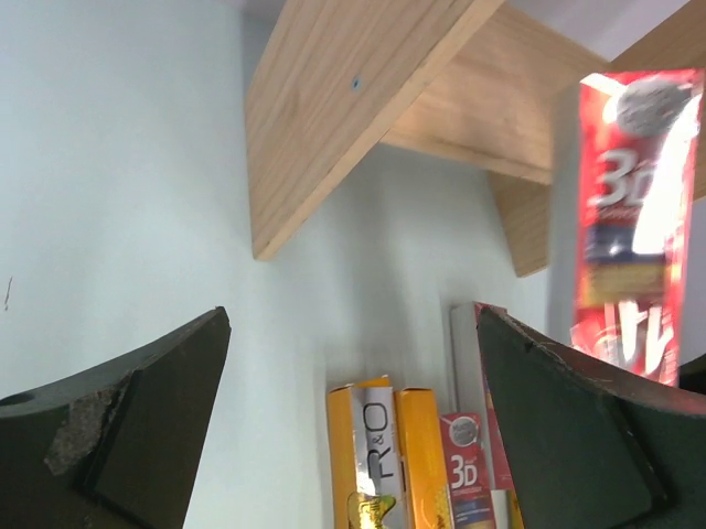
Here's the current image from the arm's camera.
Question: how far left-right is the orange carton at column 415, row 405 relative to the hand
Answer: 56 millimeters to the right.

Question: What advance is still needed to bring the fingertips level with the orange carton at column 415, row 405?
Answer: 72 millimeters.

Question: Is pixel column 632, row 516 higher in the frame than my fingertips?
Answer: No.

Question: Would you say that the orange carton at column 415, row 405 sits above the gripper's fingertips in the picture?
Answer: No.

